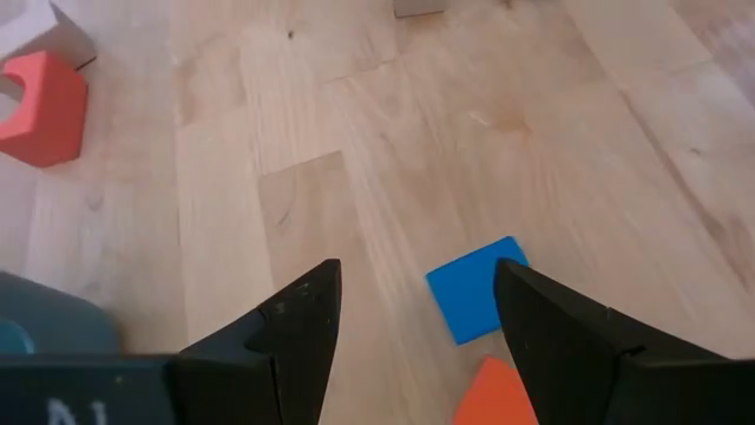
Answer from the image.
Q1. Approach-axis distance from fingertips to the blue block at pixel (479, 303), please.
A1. 24 mm

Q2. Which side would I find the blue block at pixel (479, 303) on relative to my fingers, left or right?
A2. right

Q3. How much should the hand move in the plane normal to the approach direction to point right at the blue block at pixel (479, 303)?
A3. 26 mm to the right, 22 mm down

